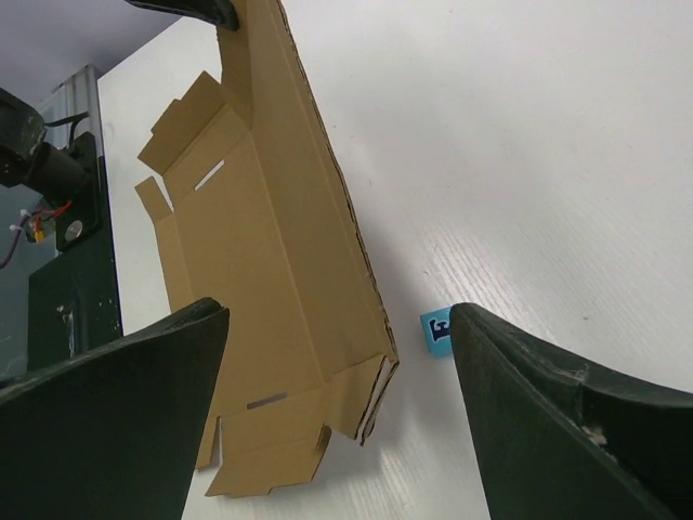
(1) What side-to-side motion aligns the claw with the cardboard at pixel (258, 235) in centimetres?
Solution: 7 cm to the left
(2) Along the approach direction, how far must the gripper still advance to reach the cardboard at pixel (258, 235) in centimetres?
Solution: 15 cm
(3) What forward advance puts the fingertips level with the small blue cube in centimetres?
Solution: 8 cm
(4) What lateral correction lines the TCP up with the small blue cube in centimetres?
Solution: 7 cm to the right
